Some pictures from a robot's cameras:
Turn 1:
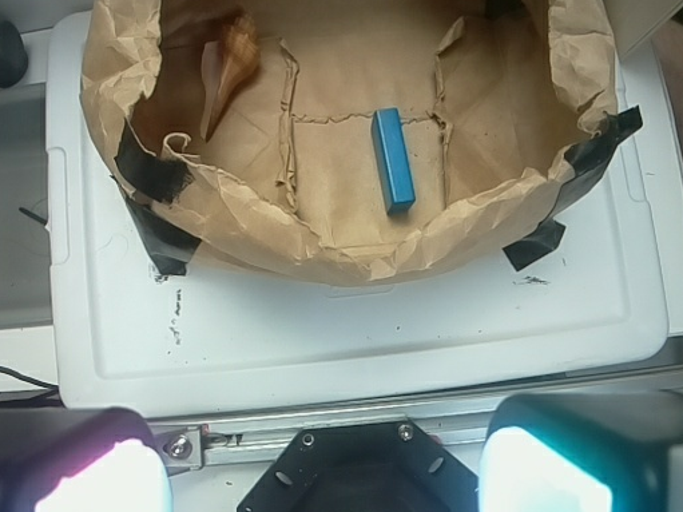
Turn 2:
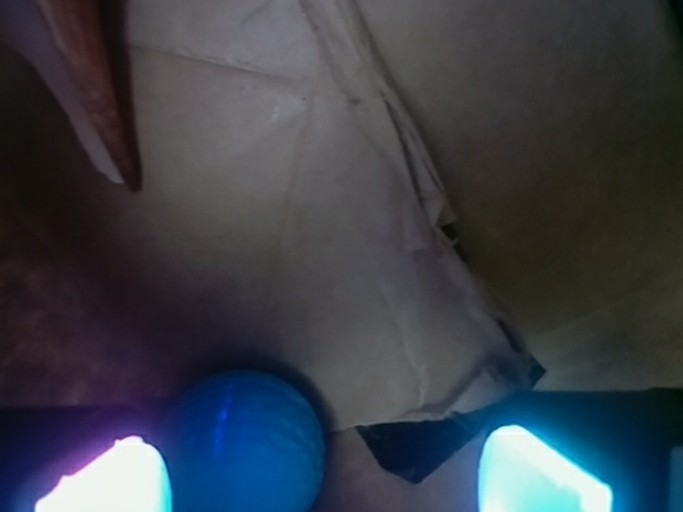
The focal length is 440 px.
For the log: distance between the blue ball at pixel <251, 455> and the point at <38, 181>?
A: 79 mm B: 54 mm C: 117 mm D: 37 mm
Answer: A: 79 mm
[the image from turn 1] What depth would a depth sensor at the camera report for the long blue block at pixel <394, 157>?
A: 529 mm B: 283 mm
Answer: B: 283 mm
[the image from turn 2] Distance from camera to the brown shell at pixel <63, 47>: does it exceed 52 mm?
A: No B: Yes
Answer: B: Yes
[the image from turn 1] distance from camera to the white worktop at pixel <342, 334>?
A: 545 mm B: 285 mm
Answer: B: 285 mm
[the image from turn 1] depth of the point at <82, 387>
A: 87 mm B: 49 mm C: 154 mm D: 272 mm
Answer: D: 272 mm
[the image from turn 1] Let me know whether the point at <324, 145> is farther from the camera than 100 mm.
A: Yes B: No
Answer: A: Yes
